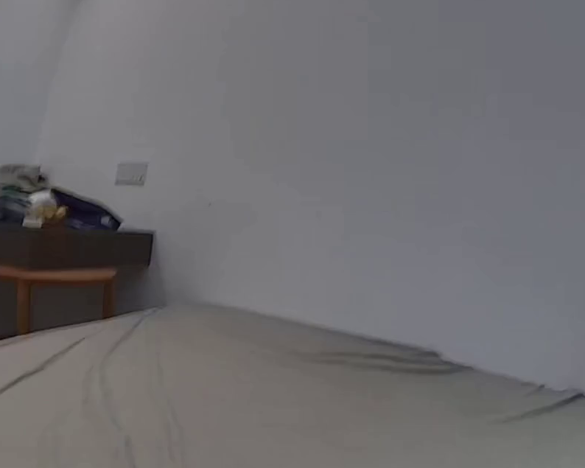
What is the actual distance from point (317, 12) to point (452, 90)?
62.8 cm

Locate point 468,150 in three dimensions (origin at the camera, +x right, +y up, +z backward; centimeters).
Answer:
(58.5, 31.1, -136.4)

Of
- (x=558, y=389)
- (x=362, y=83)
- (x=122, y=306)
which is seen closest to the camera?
(x=558, y=389)

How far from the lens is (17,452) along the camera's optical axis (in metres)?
0.431

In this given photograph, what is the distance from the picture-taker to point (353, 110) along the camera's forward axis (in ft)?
4.971

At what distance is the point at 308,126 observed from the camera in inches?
61.82

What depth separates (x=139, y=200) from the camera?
5.995ft

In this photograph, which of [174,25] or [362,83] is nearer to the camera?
[362,83]

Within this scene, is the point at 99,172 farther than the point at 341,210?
Yes

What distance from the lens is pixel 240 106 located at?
5.498ft

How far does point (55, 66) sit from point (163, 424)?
229.5 centimetres

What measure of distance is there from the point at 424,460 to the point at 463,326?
82.8 cm

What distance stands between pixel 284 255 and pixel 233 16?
1.086 metres

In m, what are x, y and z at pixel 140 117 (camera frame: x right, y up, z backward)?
(-0.693, 0.561, -1.860)

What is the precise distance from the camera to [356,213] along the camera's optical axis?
1481 mm

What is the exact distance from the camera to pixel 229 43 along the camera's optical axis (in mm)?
1725

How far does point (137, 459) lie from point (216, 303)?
1182 millimetres

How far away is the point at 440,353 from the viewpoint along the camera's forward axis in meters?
1.342

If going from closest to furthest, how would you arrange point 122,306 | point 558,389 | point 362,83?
point 558,389
point 362,83
point 122,306

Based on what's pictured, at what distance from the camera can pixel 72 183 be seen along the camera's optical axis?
1.998 m

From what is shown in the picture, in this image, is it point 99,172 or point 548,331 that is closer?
point 548,331

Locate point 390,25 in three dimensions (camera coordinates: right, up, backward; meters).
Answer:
(0.338, 0.820, -1.497)

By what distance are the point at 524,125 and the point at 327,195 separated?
74.0cm
